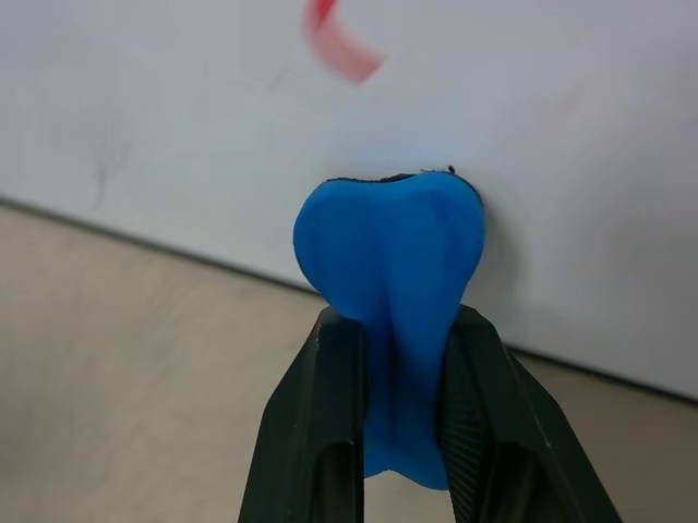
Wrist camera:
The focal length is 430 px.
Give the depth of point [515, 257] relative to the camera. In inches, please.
approx. 3.6 inches

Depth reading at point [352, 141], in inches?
approx. 3.4 inches

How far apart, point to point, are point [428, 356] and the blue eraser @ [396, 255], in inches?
approx. 0.8 inches

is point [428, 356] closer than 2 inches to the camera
no

